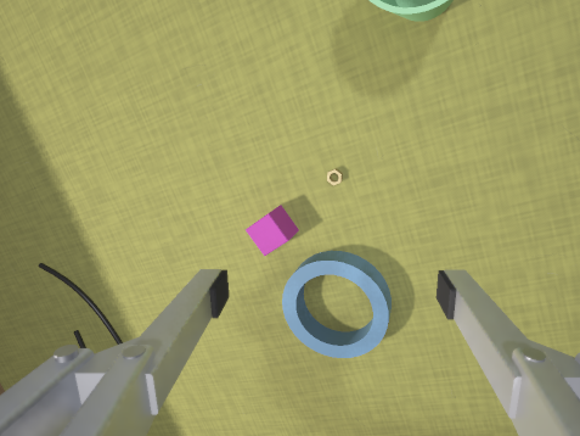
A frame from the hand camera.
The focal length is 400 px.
Along the viewing direction, how far away is the surface at (x=548, y=104)? Tell me briefly.
Somewhere near 281 millimetres.

Find the depth of the cube seen at (x=272, y=230). Tell me briefly.
Approximately 362 millimetres.

What's the camera depth reading for the nut seen at (x=330, y=177)? Tell me briefly.
It's 355 millimetres away.

Estimate the distance from the camera to the surface at (x=542, y=418). Tell me briefly.
That's 69 millimetres.

Based on this photo, what's the distance between the cube seen at (x=272, y=230) and the nut seen at (x=330, y=177)? Tell me briefly.
The distance is about 71 millimetres.

How far is the surface at (x=207, y=368) from the surface at (x=153, y=5)? Tell me briefly.
Close to 392 millimetres.

